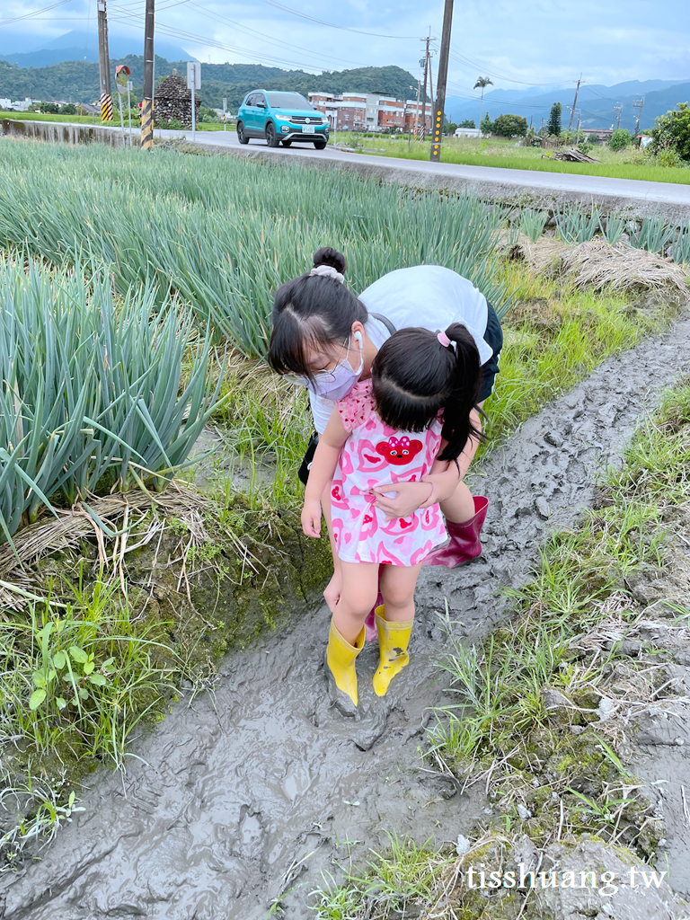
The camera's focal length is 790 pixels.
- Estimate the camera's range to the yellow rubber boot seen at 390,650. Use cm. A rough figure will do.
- Seen from the camera, the yellow rubber boot seen at 390,650 lies at a depth of 199 cm.
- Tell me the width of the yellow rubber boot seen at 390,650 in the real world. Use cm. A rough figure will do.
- To grasp the yellow rubber boot seen at 390,650, the gripper must open about 7 cm.
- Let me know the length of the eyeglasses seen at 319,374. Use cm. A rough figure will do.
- In the real world, the longest dimension of the eyeglasses seen at 319,374 is about 14 cm.
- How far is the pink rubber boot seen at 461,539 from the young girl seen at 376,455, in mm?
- The direct distance between the pink rubber boot seen at 461,539 and the young girl seen at 376,455 works out to 636 mm.
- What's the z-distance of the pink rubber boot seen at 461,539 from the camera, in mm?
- The pink rubber boot seen at 461,539 is at a depth of 2322 mm.
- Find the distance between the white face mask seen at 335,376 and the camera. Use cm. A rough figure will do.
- The depth of the white face mask seen at 335,376 is 163 cm.
